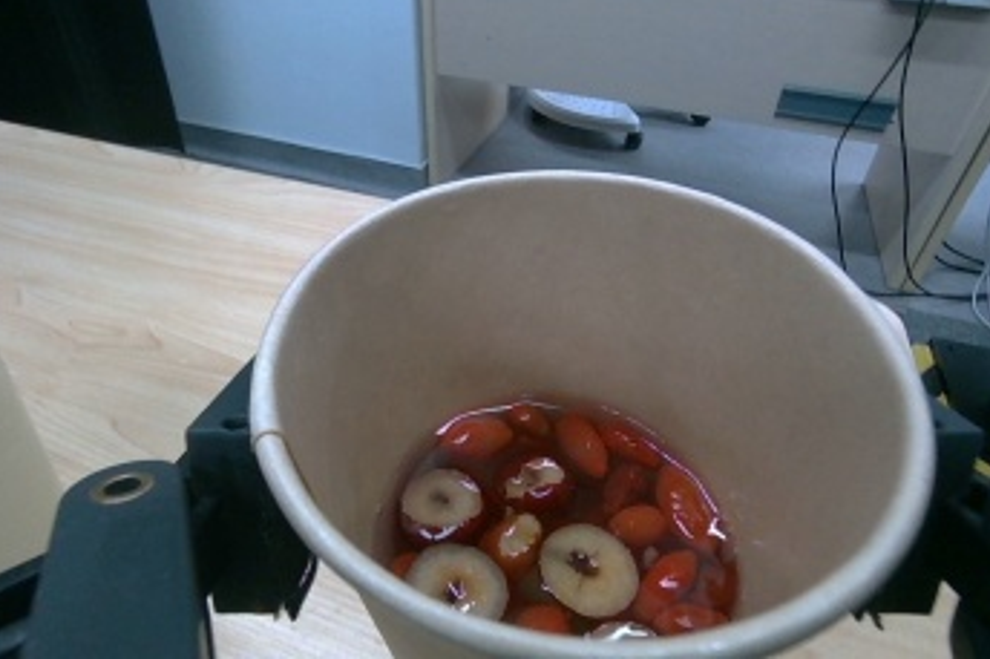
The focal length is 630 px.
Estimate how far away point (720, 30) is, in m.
1.219
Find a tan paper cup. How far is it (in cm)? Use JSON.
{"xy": [602, 289], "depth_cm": 12.0}
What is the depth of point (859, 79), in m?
1.185
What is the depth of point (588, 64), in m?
1.356
